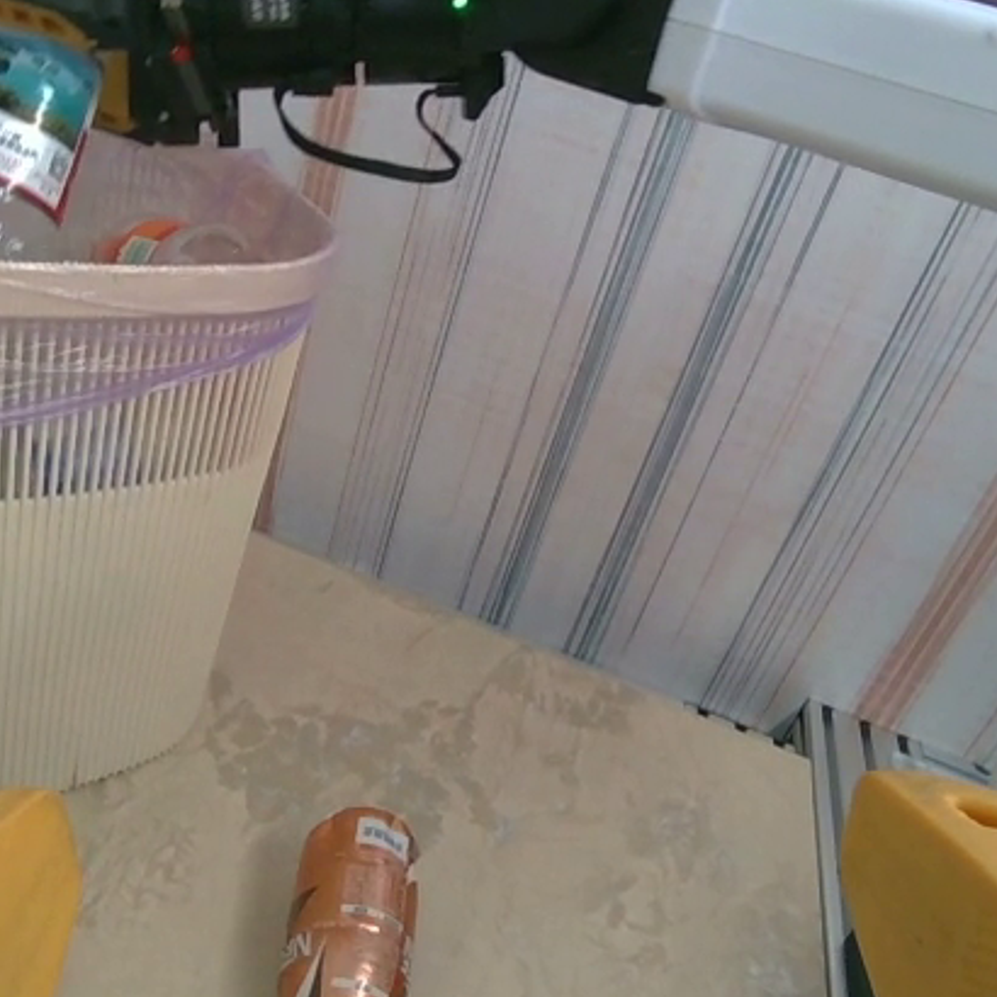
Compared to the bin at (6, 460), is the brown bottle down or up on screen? down
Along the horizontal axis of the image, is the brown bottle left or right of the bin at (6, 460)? right
